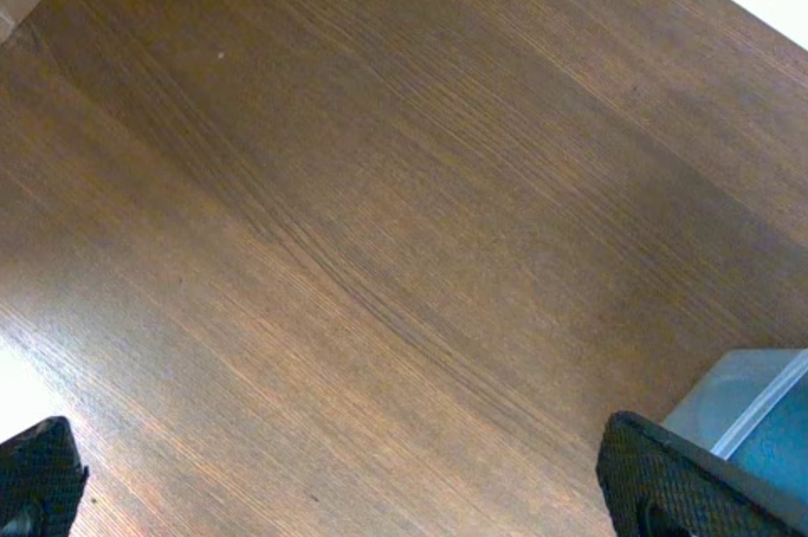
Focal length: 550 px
Query: What is the distance that the fingertips are from the container near [768, 393]? Answer in a sentence.
Result: Measured from the fingertips, the container near [768, 393] is 0.337 m away.
